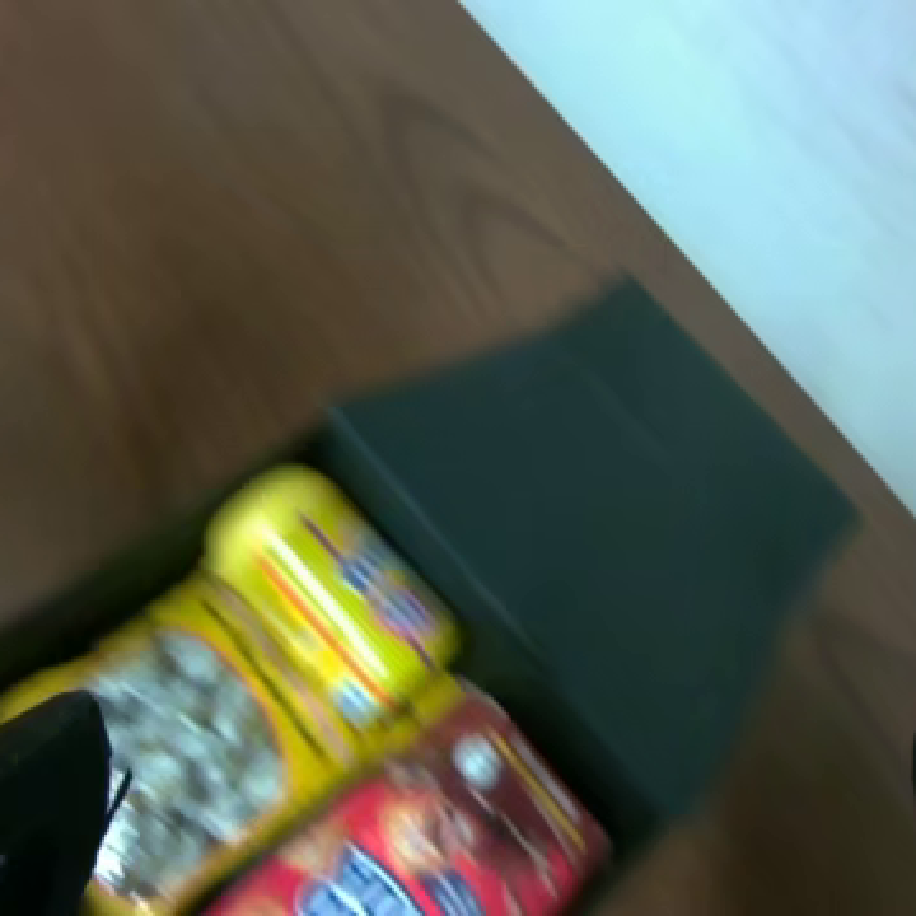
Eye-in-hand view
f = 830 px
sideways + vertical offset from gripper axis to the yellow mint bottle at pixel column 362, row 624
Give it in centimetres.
5.0 cm to the left and 10.8 cm down
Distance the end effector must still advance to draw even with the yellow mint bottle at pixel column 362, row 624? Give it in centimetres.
17.3 cm
